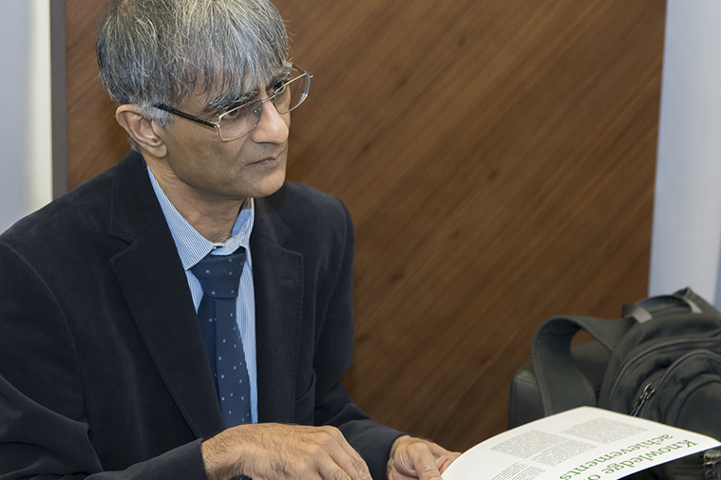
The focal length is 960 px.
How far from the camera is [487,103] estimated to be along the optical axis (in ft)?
7.39

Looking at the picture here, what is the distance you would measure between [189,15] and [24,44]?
83 centimetres

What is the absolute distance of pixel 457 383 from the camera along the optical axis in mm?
2337

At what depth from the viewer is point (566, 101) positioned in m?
2.34

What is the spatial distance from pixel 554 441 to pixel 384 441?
30 cm

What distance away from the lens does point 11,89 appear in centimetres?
203

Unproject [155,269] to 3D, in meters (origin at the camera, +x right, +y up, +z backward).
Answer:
(-0.30, -0.04, -1.41)

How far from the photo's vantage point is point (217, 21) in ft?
4.44

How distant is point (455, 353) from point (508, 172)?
456mm

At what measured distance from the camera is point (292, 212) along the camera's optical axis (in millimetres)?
1702

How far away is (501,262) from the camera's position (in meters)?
2.33

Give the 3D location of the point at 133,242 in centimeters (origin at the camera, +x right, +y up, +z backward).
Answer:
(-34, 0, -142)

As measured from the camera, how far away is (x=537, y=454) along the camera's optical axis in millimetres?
1233

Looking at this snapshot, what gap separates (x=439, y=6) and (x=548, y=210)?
0.57 m

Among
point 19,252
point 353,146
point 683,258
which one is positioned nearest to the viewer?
point 19,252

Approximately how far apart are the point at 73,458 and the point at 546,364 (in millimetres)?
996

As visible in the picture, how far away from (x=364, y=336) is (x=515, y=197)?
0.50 meters

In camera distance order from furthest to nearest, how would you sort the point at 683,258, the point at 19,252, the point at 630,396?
1. the point at 683,258
2. the point at 630,396
3. the point at 19,252

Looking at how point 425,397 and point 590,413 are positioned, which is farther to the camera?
point 425,397

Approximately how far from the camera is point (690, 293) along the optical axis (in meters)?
2.12

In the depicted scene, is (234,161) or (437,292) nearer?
(234,161)

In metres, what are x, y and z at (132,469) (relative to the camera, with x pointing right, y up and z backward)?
(-0.29, -0.29, -1.19)
